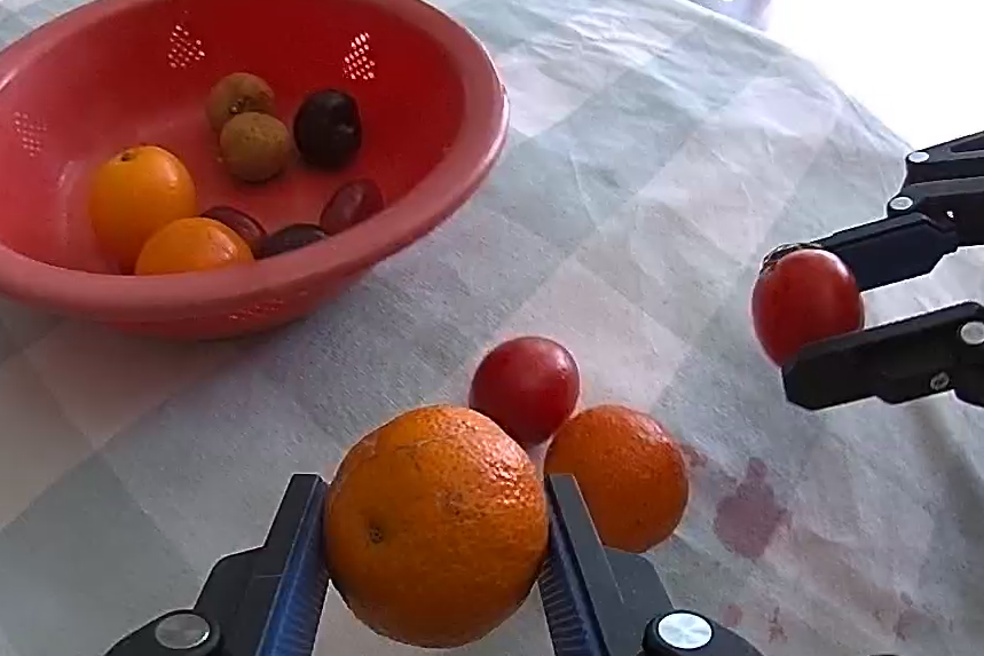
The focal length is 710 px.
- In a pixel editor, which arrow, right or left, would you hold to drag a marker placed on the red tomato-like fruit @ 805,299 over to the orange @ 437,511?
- left
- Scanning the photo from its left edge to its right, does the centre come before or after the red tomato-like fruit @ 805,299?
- before
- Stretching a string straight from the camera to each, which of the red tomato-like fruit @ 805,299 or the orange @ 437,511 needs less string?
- the orange
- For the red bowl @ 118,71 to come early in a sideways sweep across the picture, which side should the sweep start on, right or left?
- left
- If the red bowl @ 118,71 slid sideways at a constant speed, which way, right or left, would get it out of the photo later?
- right
